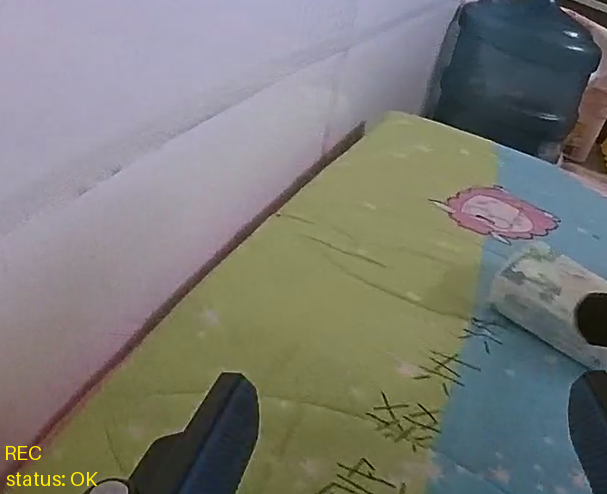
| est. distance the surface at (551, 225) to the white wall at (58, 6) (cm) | 33 |
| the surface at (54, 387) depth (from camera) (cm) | 18 |
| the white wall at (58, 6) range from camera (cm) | 13 |
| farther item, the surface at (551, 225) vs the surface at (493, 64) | surface at (493, 64) |
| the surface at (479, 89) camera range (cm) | 89 |
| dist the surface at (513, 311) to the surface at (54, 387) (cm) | 20 |
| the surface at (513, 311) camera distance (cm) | 25 |
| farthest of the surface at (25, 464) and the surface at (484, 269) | surface at (484, 269) |
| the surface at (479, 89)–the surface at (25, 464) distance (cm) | 89 |
